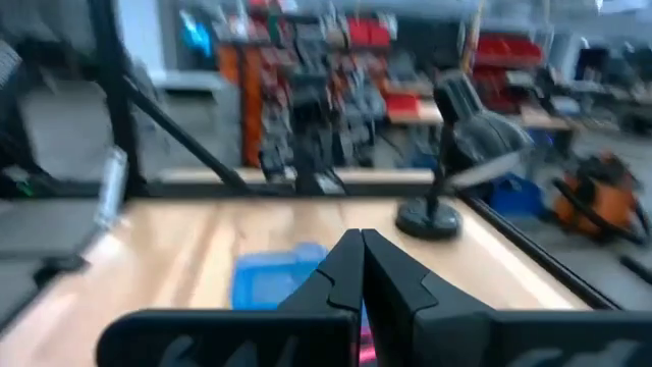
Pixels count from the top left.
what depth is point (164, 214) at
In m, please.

Its depth is about 0.621 m.

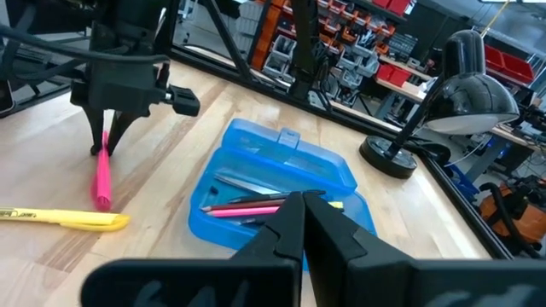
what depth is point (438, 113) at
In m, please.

Its depth is about 0.426 m.

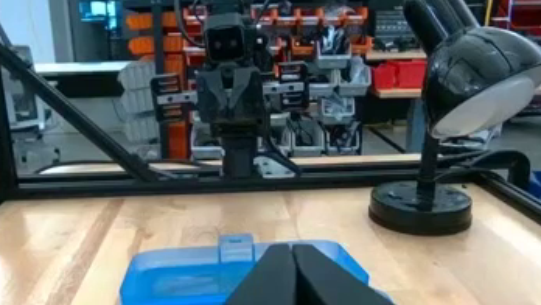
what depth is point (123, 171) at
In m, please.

Its depth is about 0.775 m.

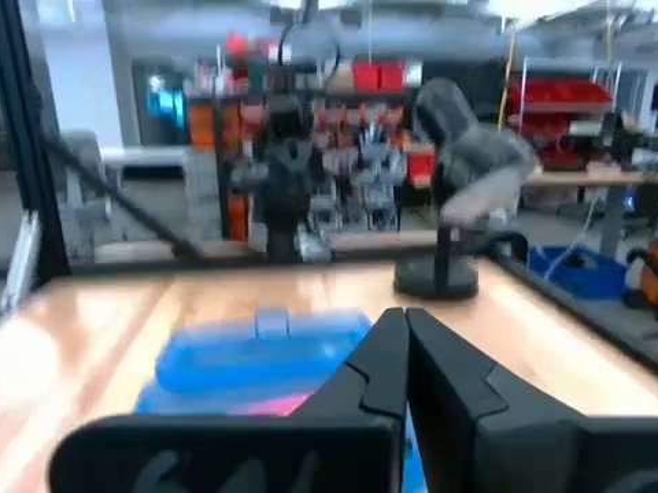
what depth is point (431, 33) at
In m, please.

Its depth is about 4.369 m.

